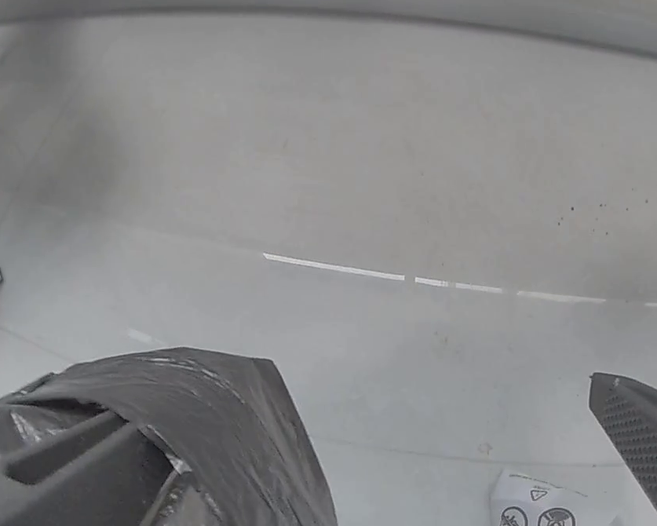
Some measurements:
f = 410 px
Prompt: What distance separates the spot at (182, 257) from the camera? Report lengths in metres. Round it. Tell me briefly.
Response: The depth is 0.37 meters.

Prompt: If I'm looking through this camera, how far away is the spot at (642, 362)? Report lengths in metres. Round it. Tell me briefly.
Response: Around 0.27 meters.

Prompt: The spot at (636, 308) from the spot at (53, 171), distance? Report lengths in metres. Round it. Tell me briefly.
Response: I'd say 0.62 meters.

